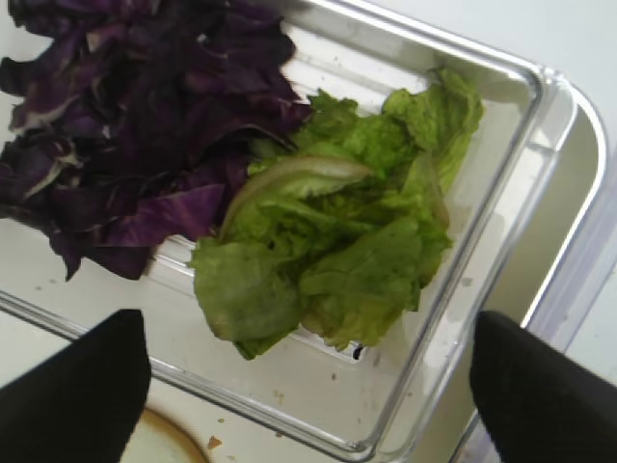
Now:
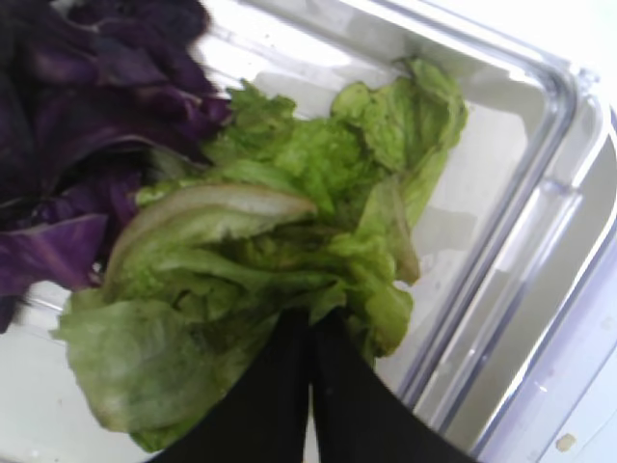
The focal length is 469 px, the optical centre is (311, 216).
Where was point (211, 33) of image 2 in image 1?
[296, 58]
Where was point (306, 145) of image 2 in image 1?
[365, 130]
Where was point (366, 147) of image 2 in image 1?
[409, 135]
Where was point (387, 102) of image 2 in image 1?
[424, 103]
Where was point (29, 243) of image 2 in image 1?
[170, 204]
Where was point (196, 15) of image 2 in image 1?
[286, 46]
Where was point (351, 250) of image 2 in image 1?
[398, 203]
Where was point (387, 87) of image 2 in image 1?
[424, 92]
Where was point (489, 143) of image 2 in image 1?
[503, 132]
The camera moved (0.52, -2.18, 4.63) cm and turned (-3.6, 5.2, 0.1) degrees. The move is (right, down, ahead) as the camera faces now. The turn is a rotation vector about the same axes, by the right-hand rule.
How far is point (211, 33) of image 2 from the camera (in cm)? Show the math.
Same point in image 1: (296, 58)
Lens distortion: small
Corrected for the turn = (296, 58) rotated by (3.6, -5.2, -0.1) degrees = (252, 23)
Disparity in x = 252 - 211 = 41 px
Pixels from centre = 252 - 311 = -59 px
Depth = (focal length * move right - pixels from centre * move ahead) / disparity = (469 * 0.52 - (-59) * 4.63) / 41 = (243.88 - (-273.17)) / 41 = 517.05 / 41 = 12.6 cm
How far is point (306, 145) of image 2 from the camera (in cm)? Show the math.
Same point in image 1: (365, 130)
Lens distortion: small
Corrected for the turn = (365, 130) rotated by (3.6, -5.2, -0.1) degrees = (322, 100)
Disparity in y = 100 - 145 = -45 px
Pixels from centre = 100 - 216 = -116 px
Depth = (focal length * move down - pixels from centre * move ahead) / disparity = (469 * (-2.18) - (-116) * 4.63) / (-45) = (-1022.42 - (-537.08)) / (-45) = -485.34 / (-45) = 10.8 cm
